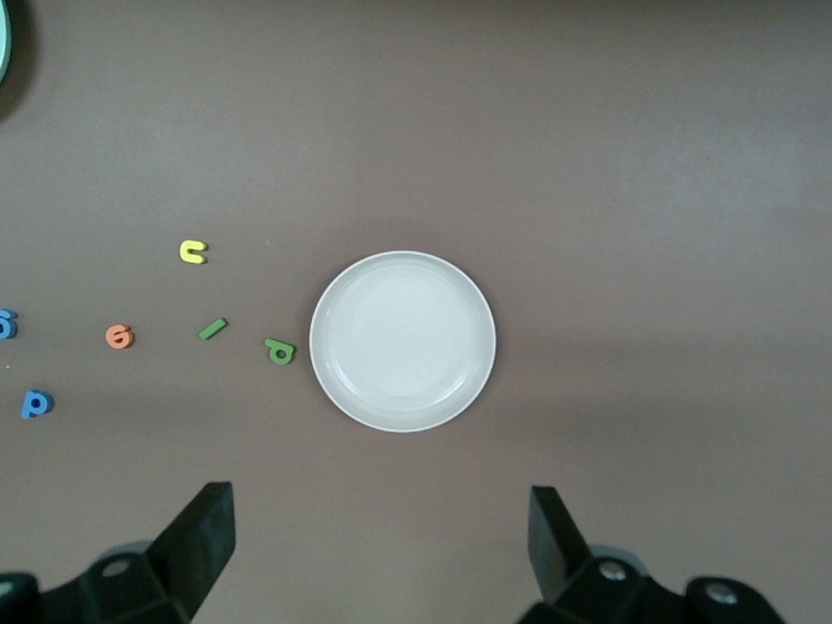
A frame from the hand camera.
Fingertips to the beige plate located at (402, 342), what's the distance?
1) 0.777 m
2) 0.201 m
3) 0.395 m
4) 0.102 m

3)

